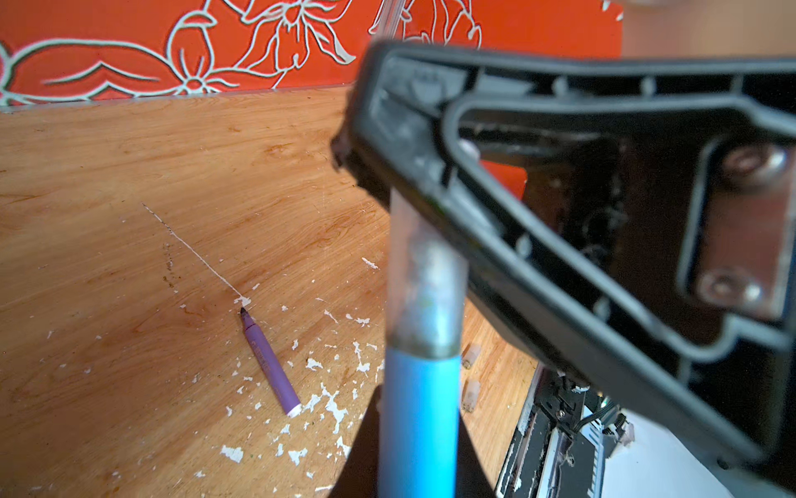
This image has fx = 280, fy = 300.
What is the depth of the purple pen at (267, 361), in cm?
28.2
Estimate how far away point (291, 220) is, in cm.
42.1
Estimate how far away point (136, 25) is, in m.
0.403
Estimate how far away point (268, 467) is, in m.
0.254
